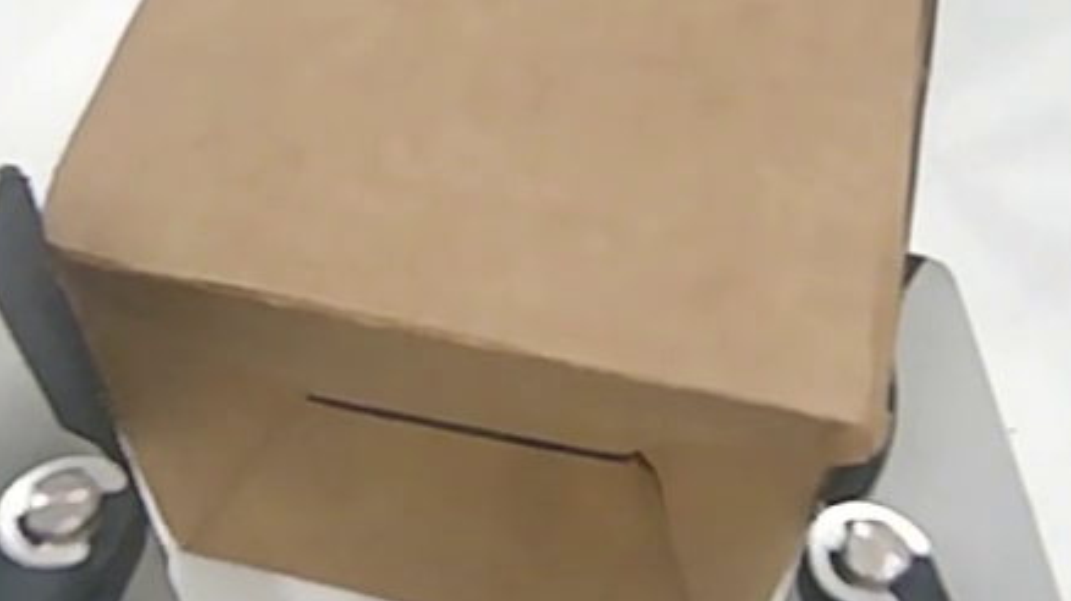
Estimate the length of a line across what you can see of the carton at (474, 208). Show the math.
Physical size: about 7.8 cm
Endpoints: (69, 143), (904, 277)
Apparent size = sqrt((904 - 69)^2 + (277 - 143)^2) = 846 px
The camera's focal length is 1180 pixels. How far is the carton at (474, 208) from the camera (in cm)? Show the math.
Distance = focal length * physical size / apparent size = 1180 * 7.8 / 846 = 10.9 cm
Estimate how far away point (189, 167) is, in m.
0.109
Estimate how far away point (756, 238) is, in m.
0.105
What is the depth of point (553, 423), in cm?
10.7
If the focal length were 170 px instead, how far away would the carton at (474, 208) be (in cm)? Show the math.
Distance = focal length * physical size / apparent size = 170 * 7.8 / 846 = 1.6 cm
